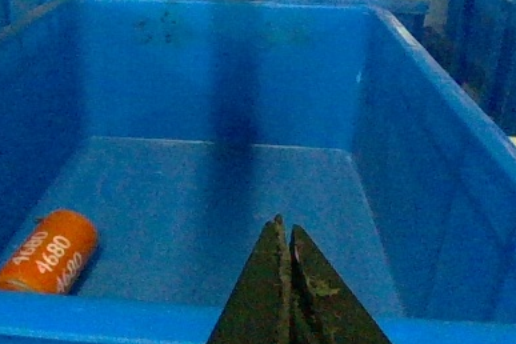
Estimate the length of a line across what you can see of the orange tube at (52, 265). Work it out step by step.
Physical span ≈ 4.3 cm
Endpoints: (24, 241), (73, 283)
Apparent span = √((73 − 24)² + (283 − 241)²) = 65 px
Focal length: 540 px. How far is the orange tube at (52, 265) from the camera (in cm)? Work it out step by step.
Depth = focal length × physical span / apparent span = 540 × 4.3 / 65 = 35.7 cm
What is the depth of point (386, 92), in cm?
43.9
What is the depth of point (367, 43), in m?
0.52
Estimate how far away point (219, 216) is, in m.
0.47
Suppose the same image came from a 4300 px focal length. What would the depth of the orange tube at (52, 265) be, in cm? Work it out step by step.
Depth = focal length × physical span / apparent span = 4300 × 4.3 / 65 = 284.5 cm
